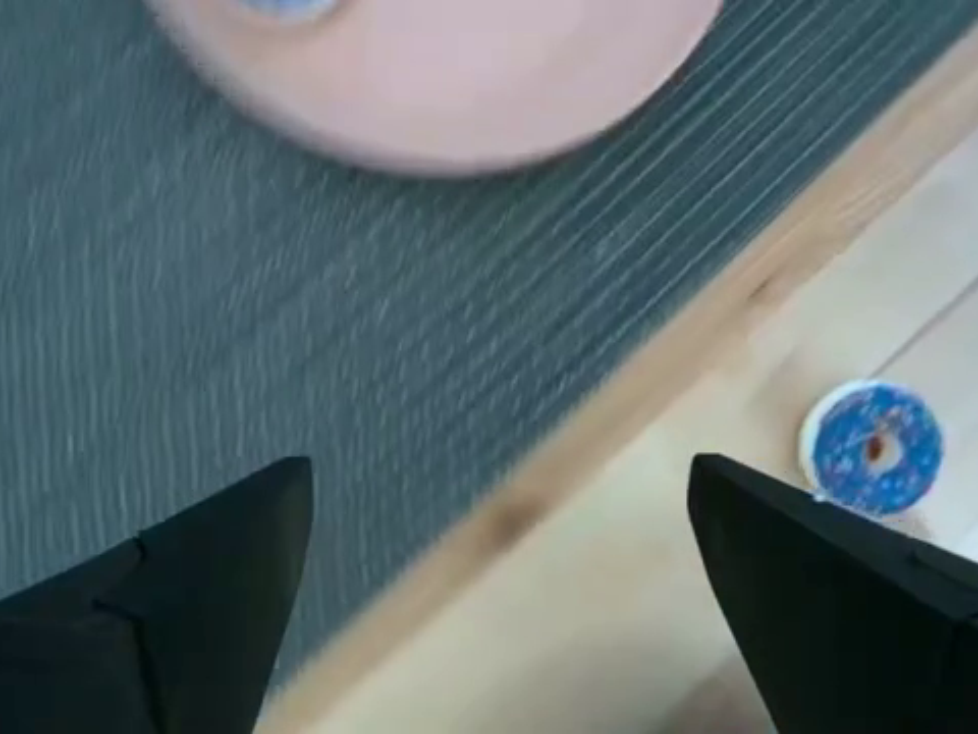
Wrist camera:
> how far do I still have to push forward to be even with the small blue donut near [879, 445]
118 mm
> how far do I still have to push forward to be even with the pink plate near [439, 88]
142 mm
> Is the pink plate to your left, gripper-wise?
yes
> How far is the small blue donut near [879, 445] laterally from where the fingertips are?
right by 146 mm
